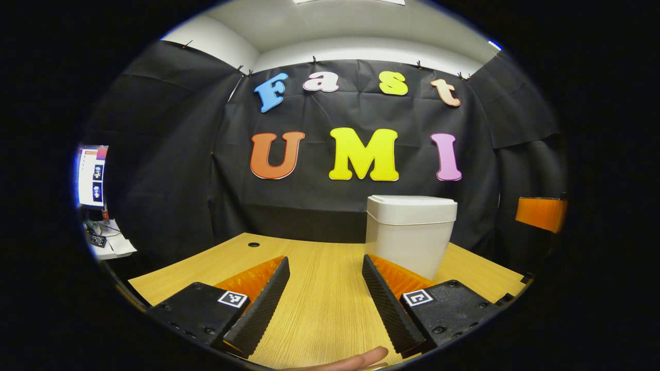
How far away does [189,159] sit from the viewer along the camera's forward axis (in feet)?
1.957

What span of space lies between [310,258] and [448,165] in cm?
80.1

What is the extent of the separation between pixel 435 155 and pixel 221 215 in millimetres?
1186

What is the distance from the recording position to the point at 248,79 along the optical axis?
0.803 m

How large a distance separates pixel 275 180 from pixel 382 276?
723mm

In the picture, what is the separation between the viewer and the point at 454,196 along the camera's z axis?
65.6 centimetres

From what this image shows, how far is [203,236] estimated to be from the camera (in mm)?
673

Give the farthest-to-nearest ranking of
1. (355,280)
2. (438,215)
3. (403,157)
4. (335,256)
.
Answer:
(403,157) > (335,256) > (355,280) > (438,215)

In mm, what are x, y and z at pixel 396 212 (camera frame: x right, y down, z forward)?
(118, 45, 269)

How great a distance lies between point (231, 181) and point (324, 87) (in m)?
0.779

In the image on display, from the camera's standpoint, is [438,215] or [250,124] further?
[250,124]

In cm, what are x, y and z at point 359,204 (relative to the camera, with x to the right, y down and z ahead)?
(13.7, 7.4, 71.9)

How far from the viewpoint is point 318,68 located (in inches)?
31.00

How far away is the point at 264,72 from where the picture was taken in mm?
806

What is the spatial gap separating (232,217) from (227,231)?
11.0cm

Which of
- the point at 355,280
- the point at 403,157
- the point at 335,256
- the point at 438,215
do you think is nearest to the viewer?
the point at 438,215

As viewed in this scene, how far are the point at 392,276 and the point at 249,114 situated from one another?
1046 mm

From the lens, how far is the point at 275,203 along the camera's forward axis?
73.9 centimetres

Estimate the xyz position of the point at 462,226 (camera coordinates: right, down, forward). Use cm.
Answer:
(70.9, 22.5, 63.9)

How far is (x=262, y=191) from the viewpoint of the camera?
2.462 ft

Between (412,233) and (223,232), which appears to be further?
(223,232)

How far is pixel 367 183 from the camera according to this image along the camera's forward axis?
0.727 m
